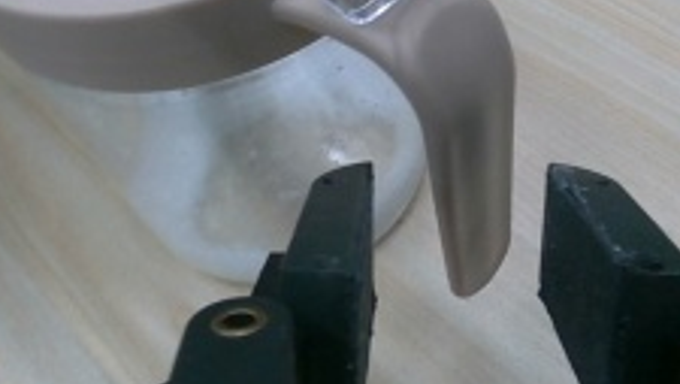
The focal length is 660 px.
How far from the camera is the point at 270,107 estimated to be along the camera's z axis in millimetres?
198

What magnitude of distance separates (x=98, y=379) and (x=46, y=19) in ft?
0.309

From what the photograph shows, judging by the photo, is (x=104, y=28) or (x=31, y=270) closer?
(x=104, y=28)

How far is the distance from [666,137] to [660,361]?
117 mm

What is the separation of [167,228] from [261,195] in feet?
0.085

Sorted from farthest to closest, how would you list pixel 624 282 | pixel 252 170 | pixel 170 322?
pixel 252 170 → pixel 170 322 → pixel 624 282

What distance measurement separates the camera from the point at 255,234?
175mm

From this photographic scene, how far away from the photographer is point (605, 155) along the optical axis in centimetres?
17.1

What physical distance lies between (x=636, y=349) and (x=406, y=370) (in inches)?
3.25

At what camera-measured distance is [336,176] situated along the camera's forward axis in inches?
3.96

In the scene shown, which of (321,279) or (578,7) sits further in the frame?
(578,7)

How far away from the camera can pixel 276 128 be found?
193 mm

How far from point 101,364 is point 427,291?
80 mm

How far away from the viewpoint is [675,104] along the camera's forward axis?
0.176 meters

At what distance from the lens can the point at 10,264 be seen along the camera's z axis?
18.2cm

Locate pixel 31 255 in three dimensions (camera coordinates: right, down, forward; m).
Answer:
(-0.081, 0.017, 0.183)

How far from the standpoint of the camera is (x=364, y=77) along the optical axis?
0.633 feet

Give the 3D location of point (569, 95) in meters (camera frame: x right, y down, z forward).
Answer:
(0.066, -0.028, 0.183)

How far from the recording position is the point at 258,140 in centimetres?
19.2

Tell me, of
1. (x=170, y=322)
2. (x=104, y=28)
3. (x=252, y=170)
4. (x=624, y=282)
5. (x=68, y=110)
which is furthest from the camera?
(x=68, y=110)

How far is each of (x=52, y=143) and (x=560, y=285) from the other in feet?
0.537

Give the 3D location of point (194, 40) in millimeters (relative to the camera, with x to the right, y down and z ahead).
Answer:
(-21, -23, 100)
